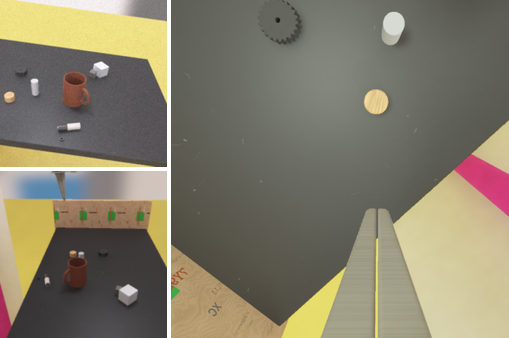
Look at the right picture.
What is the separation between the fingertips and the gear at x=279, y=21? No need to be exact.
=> 32 cm in a straight line.
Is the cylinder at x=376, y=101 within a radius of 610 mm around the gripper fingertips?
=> Yes.
